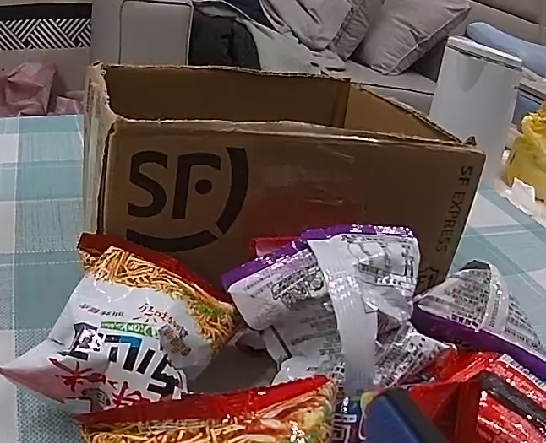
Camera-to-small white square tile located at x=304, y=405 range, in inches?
I don't see a small white square tile.
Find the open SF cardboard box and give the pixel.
x=270, y=180
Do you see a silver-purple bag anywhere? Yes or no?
yes
